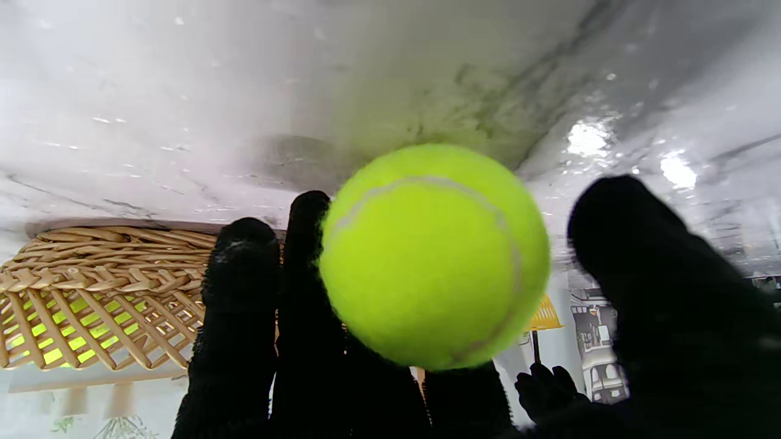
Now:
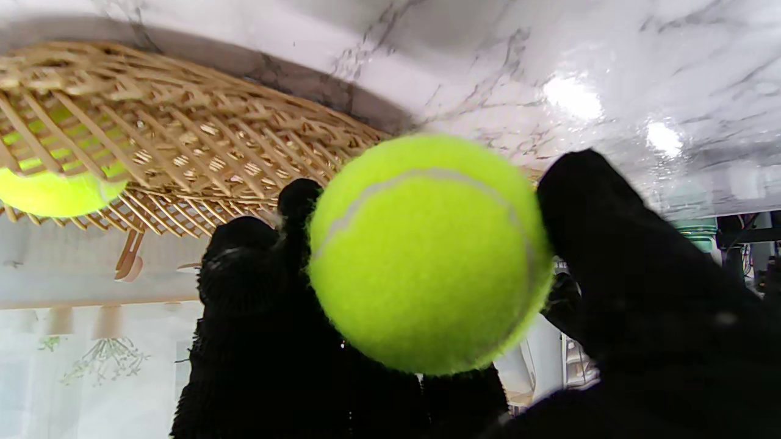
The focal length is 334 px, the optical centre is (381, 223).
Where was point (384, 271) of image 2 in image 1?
moved
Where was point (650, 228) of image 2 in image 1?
on the gripper
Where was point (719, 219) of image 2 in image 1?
hidden
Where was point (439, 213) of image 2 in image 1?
moved
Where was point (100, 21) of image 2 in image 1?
[115, 218]
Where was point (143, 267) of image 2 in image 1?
hidden
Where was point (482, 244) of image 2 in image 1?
moved
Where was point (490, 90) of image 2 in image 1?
hidden
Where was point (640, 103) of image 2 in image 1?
hidden
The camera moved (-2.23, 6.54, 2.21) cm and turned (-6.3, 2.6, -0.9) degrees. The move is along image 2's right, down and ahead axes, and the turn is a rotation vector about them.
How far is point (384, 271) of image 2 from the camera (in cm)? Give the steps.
Same point in image 1: it moved, so can't triangulate
Estimated depth ≈ 7.8 cm
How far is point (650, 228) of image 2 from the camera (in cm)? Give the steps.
Same point in image 1: it moves with the camera, so can't triangulate
Estimated depth ≈ 6.4 cm
